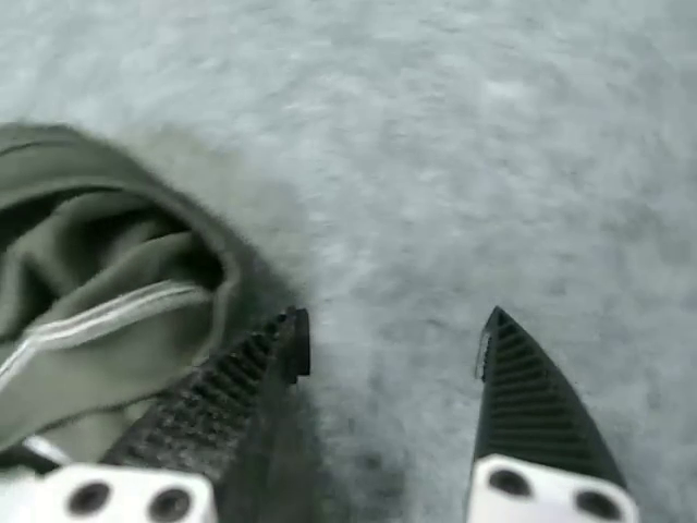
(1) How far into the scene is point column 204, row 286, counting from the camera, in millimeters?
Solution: 139 mm from the camera.
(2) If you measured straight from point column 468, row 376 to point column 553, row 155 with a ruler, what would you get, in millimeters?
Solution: Looks like 72 mm.
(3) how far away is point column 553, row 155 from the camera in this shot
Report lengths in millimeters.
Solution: That's 152 mm.
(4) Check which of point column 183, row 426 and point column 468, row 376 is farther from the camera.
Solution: Point column 468, row 376, I'd say.
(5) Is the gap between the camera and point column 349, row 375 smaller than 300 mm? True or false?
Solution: true
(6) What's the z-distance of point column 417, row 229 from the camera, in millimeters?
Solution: Roughly 155 mm.
